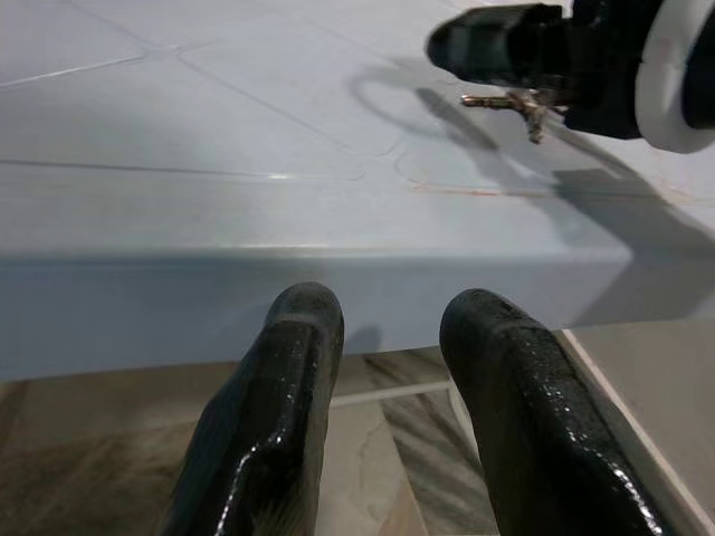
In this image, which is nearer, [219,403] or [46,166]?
[219,403]

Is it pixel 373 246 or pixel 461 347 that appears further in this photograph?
pixel 373 246

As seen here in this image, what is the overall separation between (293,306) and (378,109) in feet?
0.449

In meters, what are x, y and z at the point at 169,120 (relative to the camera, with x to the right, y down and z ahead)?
(-0.066, -0.052, 0.156)

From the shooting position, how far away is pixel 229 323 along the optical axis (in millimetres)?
124

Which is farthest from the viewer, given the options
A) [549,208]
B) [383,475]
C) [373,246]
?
[383,475]

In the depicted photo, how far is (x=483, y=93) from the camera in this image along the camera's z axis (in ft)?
0.812

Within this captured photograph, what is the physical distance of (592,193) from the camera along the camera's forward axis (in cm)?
18.6

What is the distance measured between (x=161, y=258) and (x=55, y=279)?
0.075 ft

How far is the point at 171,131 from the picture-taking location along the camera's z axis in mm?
151

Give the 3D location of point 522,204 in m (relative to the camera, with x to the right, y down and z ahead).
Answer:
(0.060, -0.024, 0.166)

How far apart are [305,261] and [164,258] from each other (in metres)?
0.034

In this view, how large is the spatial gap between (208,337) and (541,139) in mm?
178

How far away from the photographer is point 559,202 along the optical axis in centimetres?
17.4

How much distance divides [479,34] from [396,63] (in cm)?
6.5

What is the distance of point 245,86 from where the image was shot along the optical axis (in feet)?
0.626

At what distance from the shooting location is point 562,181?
18.8 cm

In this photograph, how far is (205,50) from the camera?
0.212 meters

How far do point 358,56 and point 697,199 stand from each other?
18.7 centimetres

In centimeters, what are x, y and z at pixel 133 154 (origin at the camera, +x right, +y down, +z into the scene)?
(-6.8, -3.5, 13.6)

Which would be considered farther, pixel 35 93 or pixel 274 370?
pixel 35 93

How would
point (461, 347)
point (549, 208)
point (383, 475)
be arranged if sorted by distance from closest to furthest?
1. point (461, 347)
2. point (549, 208)
3. point (383, 475)

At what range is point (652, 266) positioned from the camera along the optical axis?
0.167 metres
